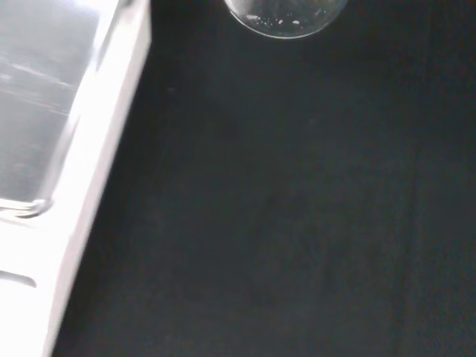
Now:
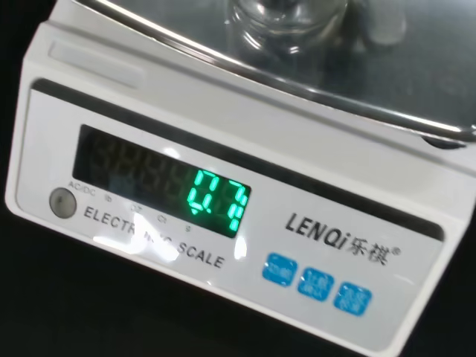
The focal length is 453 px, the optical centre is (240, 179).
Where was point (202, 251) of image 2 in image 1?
out of view
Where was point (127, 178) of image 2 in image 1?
out of view
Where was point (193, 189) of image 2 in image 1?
out of view
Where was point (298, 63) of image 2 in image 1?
out of view
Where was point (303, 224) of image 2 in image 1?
out of view
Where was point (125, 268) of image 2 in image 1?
out of view
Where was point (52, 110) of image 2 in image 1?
out of view
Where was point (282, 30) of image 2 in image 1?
out of view
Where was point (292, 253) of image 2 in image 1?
out of view
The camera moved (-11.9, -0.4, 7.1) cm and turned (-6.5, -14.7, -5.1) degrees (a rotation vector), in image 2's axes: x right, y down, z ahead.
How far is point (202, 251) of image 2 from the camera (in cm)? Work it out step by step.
In image 1: out of view, so can't triangulate
Estimated depth ≈ 19.8 cm
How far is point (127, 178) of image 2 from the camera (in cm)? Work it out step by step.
In image 1: out of view, so can't triangulate
Estimated depth ≈ 19.6 cm
